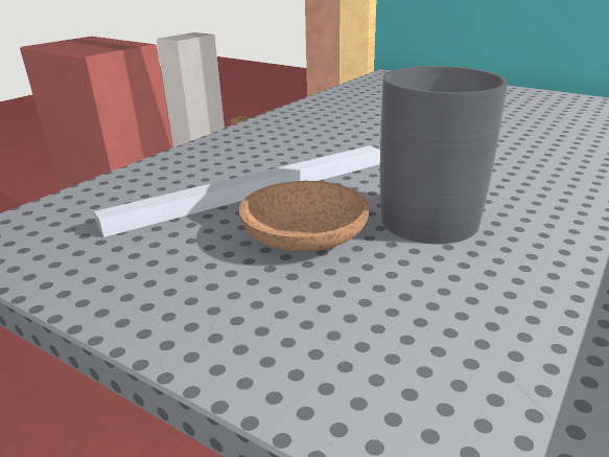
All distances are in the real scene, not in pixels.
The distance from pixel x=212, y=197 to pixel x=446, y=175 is 8in.
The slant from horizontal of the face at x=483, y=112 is 90 degrees.
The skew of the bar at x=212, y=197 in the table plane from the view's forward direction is 59 degrees.
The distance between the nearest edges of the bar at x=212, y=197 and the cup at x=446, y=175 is 3in.
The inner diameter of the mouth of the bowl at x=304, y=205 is 4in.
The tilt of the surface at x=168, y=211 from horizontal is 90 degrees.
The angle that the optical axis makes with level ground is 28 degrees.
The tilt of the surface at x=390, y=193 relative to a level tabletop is 87 degrees.
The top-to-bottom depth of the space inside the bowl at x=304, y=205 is 1in.
